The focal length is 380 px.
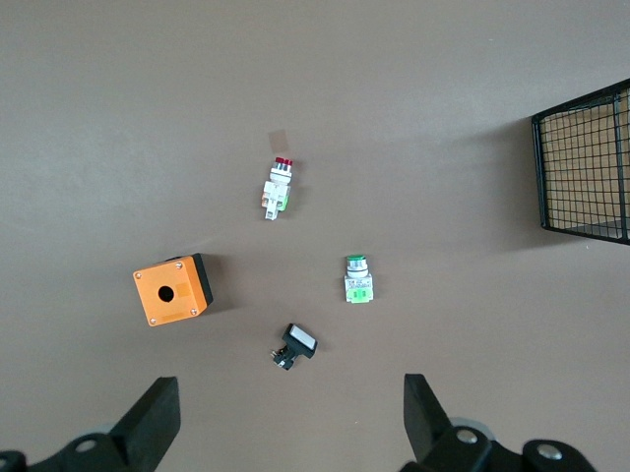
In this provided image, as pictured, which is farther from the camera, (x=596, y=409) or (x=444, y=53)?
(x=596, y=409)

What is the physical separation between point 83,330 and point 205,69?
0.43 m

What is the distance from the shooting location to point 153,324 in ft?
1.64

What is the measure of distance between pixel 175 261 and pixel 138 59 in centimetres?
28.4

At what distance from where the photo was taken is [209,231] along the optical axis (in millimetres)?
550

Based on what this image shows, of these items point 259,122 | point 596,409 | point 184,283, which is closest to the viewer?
point 184,283

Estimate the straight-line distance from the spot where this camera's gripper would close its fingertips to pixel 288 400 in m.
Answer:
0.46

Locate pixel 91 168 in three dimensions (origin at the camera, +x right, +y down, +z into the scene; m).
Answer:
(-0.326, -0.103, 0.543)

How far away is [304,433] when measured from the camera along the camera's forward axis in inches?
23.21

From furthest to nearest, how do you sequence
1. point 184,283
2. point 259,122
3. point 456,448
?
point 259,122
point 184,283
point 456,448

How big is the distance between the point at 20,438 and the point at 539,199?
87.2cm

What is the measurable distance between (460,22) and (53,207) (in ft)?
2.05

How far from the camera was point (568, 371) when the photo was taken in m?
0.56

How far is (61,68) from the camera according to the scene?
525 millimetres

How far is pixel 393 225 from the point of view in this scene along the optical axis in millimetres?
539

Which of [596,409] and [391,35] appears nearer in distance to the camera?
[391,35]

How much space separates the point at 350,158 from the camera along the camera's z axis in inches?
20.78

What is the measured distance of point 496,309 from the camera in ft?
1.81

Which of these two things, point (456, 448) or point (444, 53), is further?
point (444, 53)

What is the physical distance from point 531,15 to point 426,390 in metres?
0.56

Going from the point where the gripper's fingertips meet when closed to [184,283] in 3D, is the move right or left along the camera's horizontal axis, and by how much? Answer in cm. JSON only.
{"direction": "left", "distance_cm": 16.2}

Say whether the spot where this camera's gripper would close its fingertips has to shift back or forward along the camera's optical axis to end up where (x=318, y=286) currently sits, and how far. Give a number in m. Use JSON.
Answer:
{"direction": "forward", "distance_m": 0.391}

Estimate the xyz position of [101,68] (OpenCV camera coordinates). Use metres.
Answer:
(-0.299, -0.238, 0.523)

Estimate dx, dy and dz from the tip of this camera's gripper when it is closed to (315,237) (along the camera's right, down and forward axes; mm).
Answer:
(7, -66, 381)

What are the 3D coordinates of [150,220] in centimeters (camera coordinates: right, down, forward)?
(-24.3, -2.8, 55.0)

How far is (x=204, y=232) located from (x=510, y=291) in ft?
1.47

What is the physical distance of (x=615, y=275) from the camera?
53.7 cm
